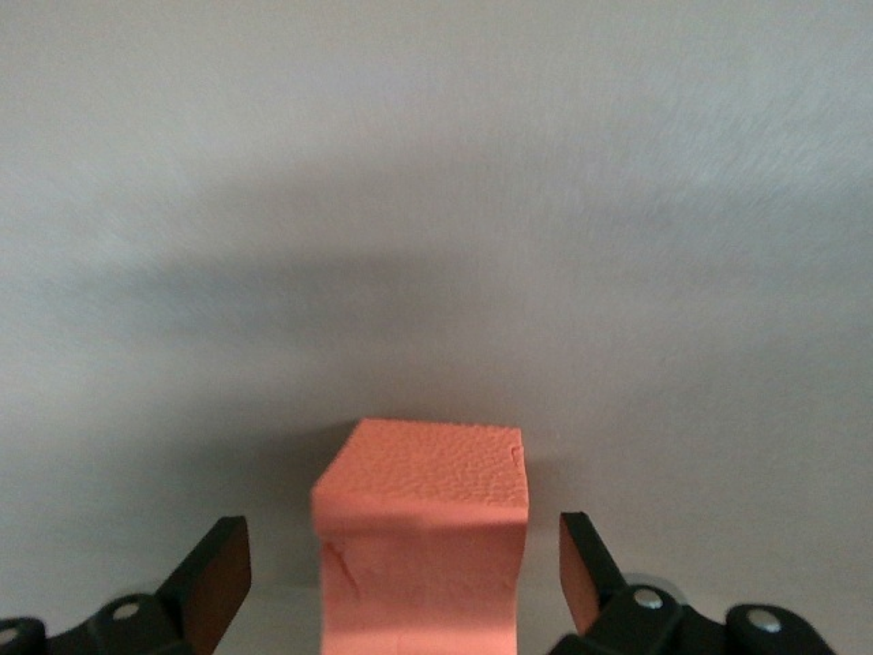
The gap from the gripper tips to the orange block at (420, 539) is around 0.9in.
